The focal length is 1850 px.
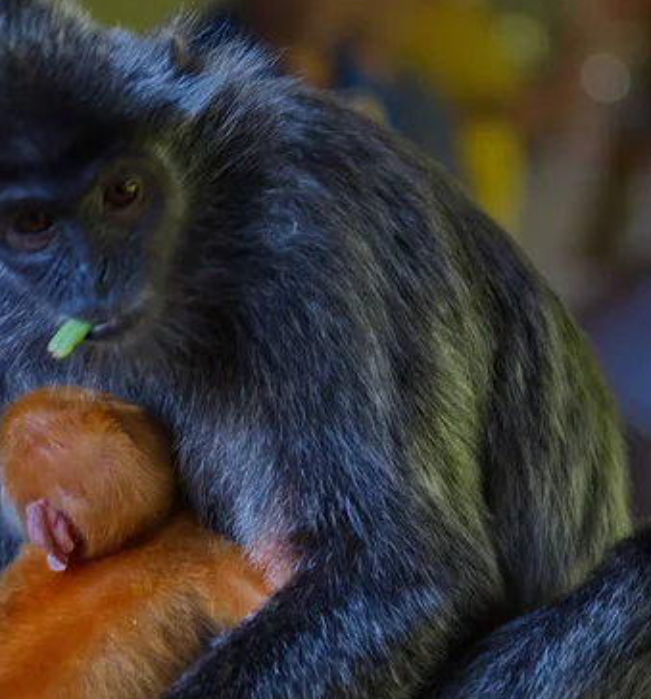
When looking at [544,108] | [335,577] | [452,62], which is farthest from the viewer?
[544,108]

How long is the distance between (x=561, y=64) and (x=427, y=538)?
7.52 metres

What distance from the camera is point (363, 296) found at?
1.78 m

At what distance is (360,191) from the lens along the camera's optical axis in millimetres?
1844

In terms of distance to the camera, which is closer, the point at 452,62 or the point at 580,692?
the point at 580,692

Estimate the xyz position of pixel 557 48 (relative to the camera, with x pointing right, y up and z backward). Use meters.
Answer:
(1.19, 1.54, -9.63)

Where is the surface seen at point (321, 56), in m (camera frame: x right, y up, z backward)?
(-0.01, 0.57, -3.63)

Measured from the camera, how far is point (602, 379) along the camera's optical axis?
2.18m

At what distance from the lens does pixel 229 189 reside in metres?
1.85

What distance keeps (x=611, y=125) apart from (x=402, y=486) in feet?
19.3

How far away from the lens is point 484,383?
1.90m

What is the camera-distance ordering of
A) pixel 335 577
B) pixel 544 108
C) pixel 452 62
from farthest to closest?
pixel 544 108 → pixel 452 62 → pixel 335 577

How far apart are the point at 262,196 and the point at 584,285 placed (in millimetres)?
4731

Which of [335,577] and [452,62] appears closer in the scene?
[335,577]

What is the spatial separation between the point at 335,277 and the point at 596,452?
0.44 meters

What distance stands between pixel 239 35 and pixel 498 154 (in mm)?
3125

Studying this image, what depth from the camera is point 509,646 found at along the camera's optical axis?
1765 mm

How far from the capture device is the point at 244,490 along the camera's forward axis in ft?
5.91

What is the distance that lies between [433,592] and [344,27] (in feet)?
8.13

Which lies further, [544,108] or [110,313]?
[544,108]

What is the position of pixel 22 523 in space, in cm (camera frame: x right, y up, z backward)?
(-28, -16, -169)

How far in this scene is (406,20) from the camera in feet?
17.2

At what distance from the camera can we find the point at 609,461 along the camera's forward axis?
210cm
